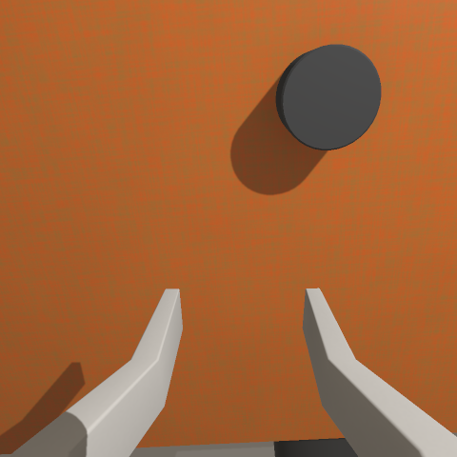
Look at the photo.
[request] How far would my fingertips travel in a straight line to get to the cylinder, in centimetres?
[reply] 8.2
[request] The spot at pixel (211, 186): nearer than 10 cm to the end effector's fingertips?
[reply] Yep
